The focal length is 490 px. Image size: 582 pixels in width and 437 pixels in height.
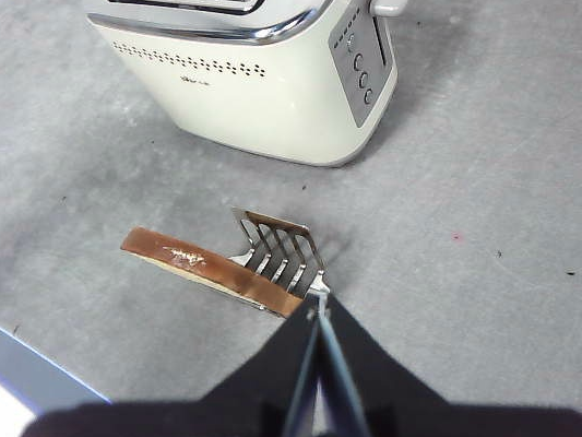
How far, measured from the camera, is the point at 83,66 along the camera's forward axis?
71.1cm

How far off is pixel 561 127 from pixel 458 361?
0.229 meters

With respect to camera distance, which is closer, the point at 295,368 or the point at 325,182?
the point at 295,368

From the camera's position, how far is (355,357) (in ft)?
0.306

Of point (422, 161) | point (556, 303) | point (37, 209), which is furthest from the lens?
point (37, 209)

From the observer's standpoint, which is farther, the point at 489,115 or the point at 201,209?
the point at 201,209

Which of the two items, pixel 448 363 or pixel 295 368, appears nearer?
pixel 295 368

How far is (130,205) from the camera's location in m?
0.552

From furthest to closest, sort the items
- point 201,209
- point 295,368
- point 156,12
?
point 201,209
point 156,12
point 295,368

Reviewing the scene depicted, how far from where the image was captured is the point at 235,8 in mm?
361

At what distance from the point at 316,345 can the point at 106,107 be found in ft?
2.021

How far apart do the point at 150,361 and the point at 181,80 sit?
0.251 metres

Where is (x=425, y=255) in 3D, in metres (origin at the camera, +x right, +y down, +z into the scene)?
(0.114, 0.031, 0.412)

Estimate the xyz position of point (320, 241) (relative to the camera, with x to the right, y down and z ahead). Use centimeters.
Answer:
(2.7, 2.2, 45.2)

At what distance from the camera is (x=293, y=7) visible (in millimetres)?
343

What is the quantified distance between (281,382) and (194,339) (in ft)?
1.246

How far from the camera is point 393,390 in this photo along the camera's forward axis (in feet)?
0.269

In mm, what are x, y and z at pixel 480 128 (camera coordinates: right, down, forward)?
(178, -85, 453)

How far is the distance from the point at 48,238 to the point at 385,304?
1.268ft

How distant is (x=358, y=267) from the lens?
1.403 ft

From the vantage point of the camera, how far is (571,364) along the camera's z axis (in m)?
0.338

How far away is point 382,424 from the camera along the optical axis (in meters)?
0.063

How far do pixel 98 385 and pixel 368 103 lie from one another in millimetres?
351
